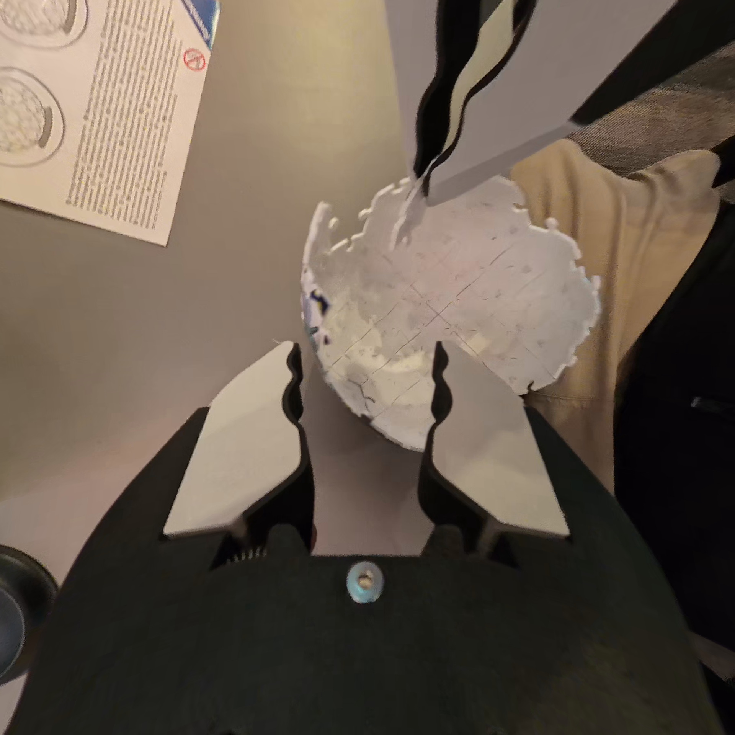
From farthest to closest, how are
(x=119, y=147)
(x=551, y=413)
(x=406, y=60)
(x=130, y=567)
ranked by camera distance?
(x=551, y=413) → (x=119, y=147) → (x=406, y=60) → (x=130, y=567)

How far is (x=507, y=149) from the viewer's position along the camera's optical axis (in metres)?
0.079

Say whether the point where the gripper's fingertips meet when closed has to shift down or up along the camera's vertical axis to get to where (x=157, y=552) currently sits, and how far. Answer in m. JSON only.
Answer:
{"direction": "down", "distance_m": 0.044}

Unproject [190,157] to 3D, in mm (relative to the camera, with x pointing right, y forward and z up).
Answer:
(-108, 188, 128)

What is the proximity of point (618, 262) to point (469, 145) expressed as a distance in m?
0.246

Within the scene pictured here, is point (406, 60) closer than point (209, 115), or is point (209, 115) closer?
point (406, 60)

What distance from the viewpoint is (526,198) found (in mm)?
263

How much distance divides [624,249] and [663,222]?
42 mm

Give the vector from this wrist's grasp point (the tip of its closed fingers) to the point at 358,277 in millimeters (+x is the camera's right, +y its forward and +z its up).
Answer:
(-6, 39, 43)

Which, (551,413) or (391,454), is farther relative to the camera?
(551,413)

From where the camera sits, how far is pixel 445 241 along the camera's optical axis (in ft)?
0.562

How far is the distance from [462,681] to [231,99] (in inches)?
10.70

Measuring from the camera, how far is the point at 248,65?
19.0 centimetres

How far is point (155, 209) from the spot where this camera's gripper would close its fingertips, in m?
0.161

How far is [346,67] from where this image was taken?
7.87 inches

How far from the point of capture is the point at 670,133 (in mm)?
1044

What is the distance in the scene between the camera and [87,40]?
17.5cm

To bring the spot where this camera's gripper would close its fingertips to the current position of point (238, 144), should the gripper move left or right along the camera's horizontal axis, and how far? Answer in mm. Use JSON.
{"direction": "left", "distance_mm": 81}

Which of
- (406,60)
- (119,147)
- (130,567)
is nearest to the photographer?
(130,567)

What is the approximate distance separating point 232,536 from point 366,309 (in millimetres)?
154

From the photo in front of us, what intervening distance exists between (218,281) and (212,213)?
0.042 meters

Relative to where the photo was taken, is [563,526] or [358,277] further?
[358,277]

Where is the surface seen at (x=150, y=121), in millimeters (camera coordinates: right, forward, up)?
(-129, 184, 146)

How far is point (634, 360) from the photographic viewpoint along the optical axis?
0.826 feet

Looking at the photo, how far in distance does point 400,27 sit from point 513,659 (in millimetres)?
128

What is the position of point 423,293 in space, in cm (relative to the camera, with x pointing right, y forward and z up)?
(3.6, 19.9, 4.7)

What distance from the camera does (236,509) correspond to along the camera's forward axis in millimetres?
63
